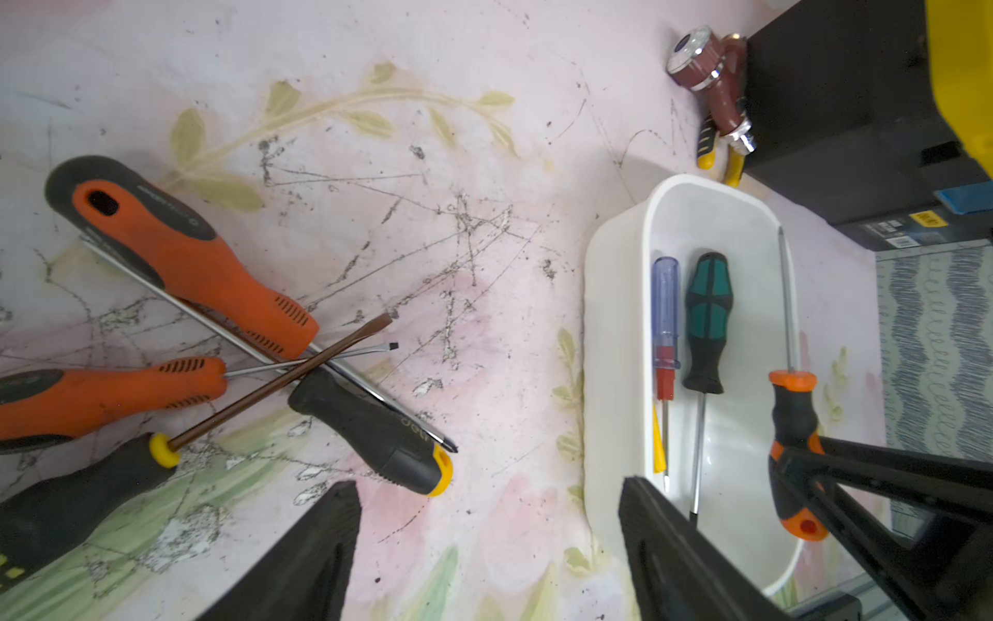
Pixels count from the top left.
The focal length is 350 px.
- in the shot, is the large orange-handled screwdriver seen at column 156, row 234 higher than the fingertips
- yes
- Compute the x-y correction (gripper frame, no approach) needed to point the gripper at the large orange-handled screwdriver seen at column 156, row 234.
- 4.9 inches left, 2.0 inches up
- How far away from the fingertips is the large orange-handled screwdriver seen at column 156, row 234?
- ~5.9 inches
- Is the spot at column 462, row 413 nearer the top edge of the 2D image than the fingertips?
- yes
